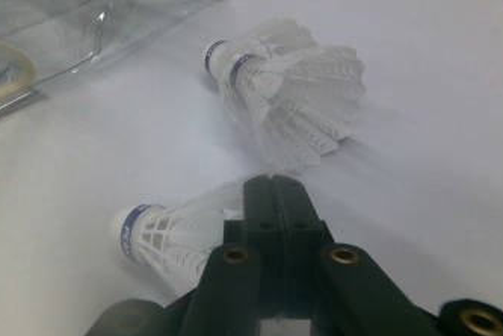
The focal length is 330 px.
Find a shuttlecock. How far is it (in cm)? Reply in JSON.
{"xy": [269, 82], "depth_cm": 12.7}
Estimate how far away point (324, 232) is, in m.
0.08
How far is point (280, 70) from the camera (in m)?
0.13
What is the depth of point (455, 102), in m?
0.20
